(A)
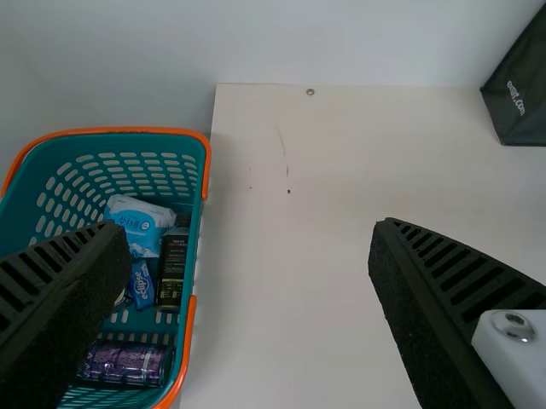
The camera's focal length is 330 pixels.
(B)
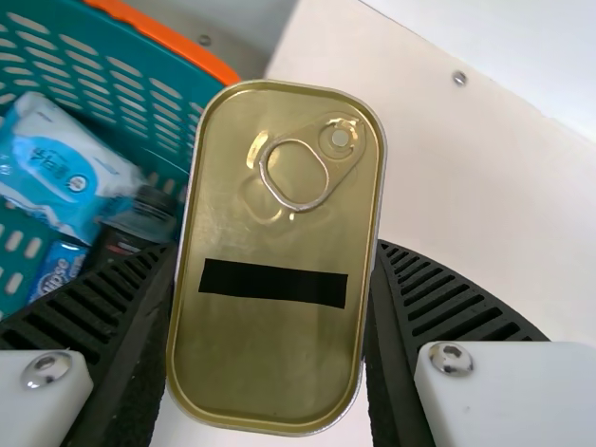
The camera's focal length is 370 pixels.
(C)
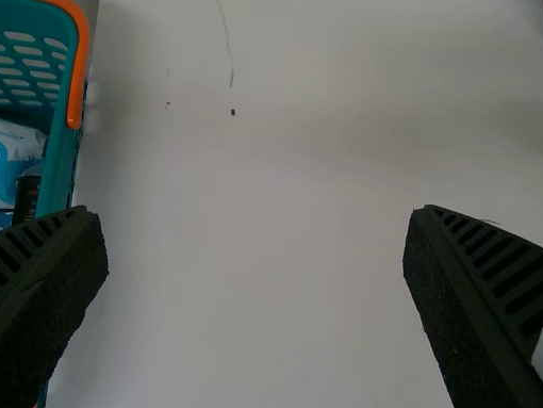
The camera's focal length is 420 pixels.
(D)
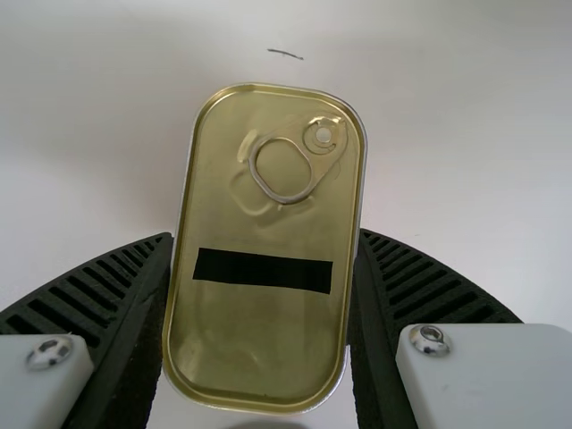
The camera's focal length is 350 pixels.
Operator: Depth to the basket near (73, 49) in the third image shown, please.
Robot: 30.6 centimeters
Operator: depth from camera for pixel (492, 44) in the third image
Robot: 42.7 centimeters
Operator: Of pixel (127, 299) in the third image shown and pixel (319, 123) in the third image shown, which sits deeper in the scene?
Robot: pixel (319, 123) in the third image shown
